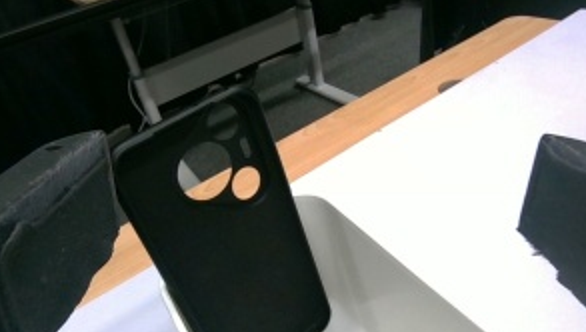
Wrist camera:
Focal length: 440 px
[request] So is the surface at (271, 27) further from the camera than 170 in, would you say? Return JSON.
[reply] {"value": false}
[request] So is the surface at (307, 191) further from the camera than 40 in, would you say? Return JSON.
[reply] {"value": false}
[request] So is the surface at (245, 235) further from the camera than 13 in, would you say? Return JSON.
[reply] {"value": false}
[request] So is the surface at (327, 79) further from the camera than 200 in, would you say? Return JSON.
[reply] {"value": false}
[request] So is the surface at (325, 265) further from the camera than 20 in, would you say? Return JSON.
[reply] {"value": false}
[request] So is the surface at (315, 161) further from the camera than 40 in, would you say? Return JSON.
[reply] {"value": false}
